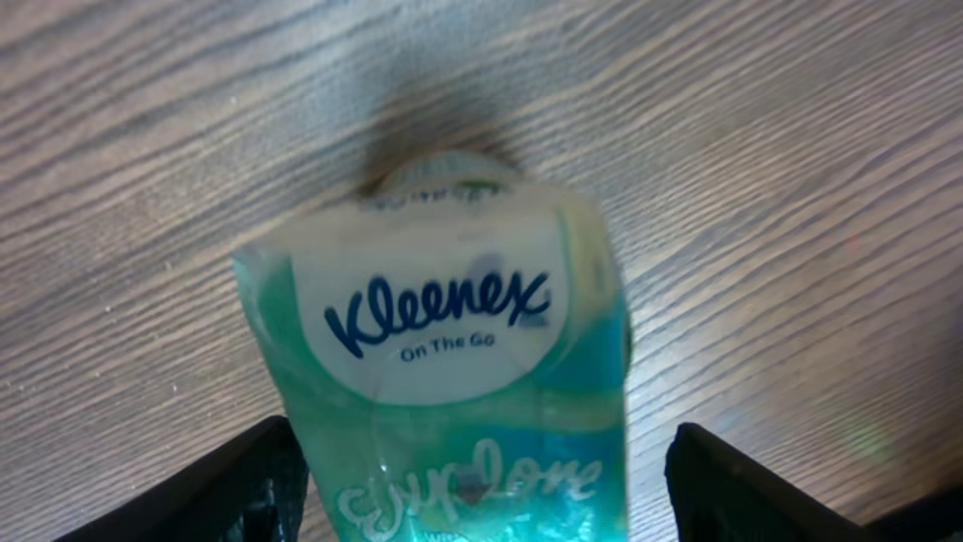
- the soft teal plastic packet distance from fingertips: 0.043 meters
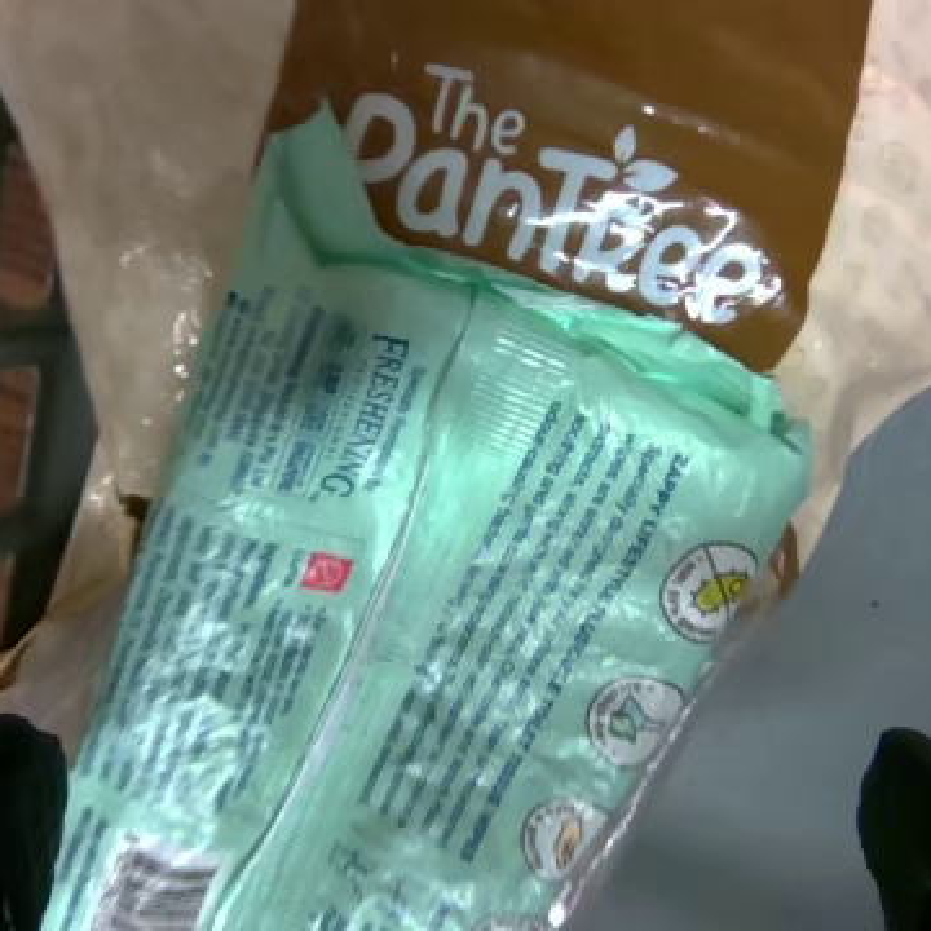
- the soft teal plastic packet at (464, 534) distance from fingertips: 0.026 meters
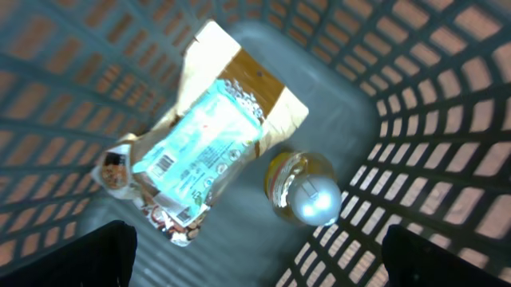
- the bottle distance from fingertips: 0.065 meters
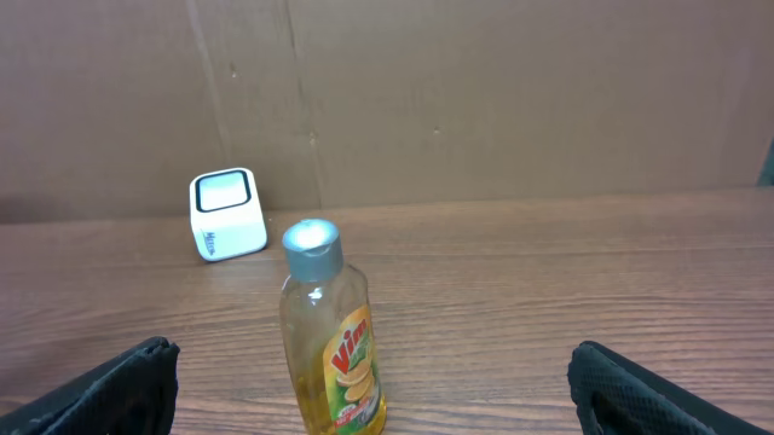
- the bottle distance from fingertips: 0.126 meters
